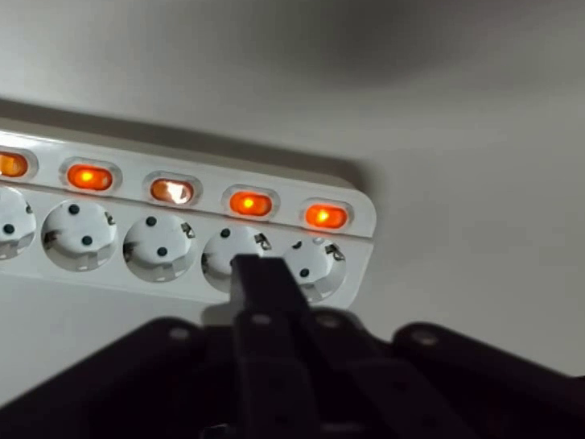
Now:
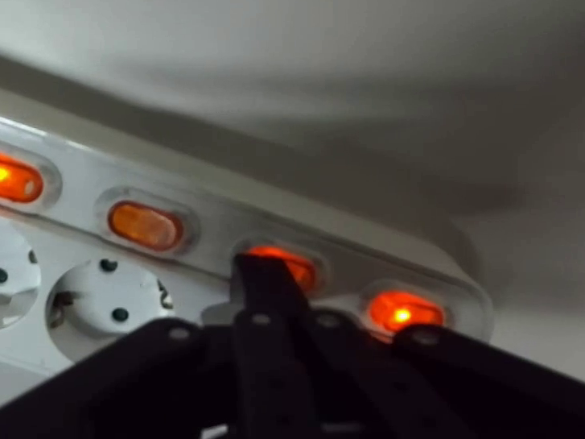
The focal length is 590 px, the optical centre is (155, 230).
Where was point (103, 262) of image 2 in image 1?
[148, 220]
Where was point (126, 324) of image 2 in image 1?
[166, 257]
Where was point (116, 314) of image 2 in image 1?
[159, 252]
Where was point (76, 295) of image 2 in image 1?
[134, 244]
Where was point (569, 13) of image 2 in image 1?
[380, 34]
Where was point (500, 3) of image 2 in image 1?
[342, 36]
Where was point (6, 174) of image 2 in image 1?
[91, 175]
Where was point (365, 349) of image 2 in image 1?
on the gripper
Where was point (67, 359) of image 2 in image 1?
[139, 279]
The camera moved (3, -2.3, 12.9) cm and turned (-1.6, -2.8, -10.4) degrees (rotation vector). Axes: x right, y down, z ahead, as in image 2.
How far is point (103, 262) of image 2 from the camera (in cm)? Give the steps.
Match in image 1: (148, 220)
Lens distortion: small
With the camera's turn undone = (148, 220) rotated by (1.6, 2.8, 10.4) degrees = (180, 205)
Shift in x = 180 - 103 = 77 px
Pixels from centre = 180 - 155 = 25 px
Depth = (focal length * move right - pixels from centre * move ahead) / shift = (590 * 3 - 25 * 12.9) / 77 = (1770 - 322.5) / 77 = 1447.5 / 77 = 18.8 cm
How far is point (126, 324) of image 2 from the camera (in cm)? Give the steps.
Match in image 1: (166, 257)
Lens distortion: small
With the camera's turn undone = (166, 257) rotated by (1.6, 2.8, 10.4) degrees = (191, 245)
Shift in y = 245 - 324 = -79 px
Pixels from centre = 245 - 230 = 15 px
Depth = (focal length * move down - pixels from centre * move ahead) / shift = (590 * (-2.3) - 15 * 12.9) / (-79) = (-1357 - 193.5) / (-79) = -1550.5 / (-79) = 19.6 cm
